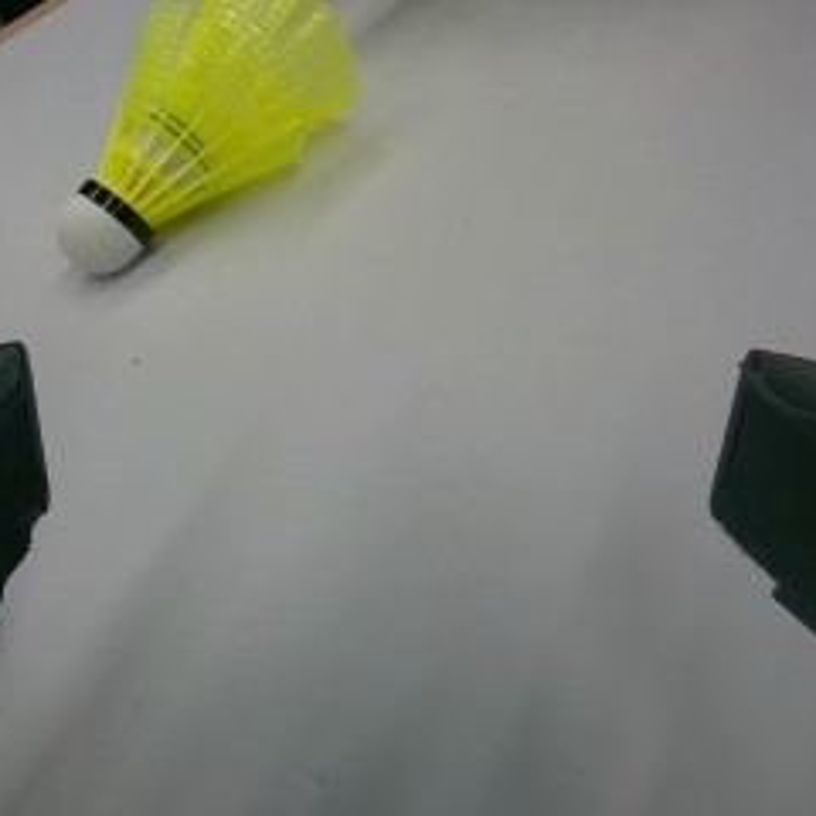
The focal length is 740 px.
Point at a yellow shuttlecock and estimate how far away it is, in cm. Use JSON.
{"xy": [243, 76], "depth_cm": 23.2}
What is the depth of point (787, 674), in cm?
11.5
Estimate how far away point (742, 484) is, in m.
0.084
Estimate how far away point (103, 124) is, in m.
0.327
